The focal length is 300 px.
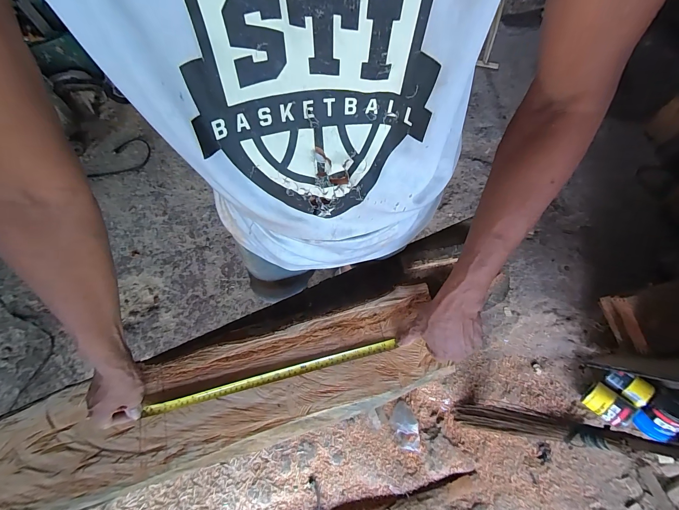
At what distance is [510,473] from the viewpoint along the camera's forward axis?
107.4cm

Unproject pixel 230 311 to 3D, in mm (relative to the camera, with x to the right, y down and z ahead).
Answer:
(-472, 243, 1298)

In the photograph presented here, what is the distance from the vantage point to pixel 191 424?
522mm

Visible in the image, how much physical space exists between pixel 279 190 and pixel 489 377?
1221 mm

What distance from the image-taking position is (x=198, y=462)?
20.14 inches

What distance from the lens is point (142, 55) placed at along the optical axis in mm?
188

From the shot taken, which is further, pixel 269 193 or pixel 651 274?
pixel 651 274

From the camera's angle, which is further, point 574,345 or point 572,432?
point 574,345

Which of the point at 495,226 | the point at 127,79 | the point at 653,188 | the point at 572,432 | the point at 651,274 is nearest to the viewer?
the point at 127,79

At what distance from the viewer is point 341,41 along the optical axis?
0.202 metres

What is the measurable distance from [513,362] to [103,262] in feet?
4.527

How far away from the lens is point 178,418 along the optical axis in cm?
52.5

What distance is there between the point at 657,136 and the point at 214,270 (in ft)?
7.014

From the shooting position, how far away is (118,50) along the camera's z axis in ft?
0.603

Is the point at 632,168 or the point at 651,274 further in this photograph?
the point at 632,168

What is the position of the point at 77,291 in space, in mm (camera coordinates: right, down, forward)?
(-301, 42, 345)

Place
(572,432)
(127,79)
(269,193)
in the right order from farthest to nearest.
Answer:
(572,432), (269,193), (127,79)

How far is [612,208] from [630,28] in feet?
5.240

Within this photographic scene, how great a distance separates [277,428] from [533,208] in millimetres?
516

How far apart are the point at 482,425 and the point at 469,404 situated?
0.257 ft

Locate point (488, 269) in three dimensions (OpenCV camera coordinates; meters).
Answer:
(0.197, 0.020, 0.397)

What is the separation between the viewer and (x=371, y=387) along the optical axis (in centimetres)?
53.1

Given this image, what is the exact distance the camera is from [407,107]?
0.250 m
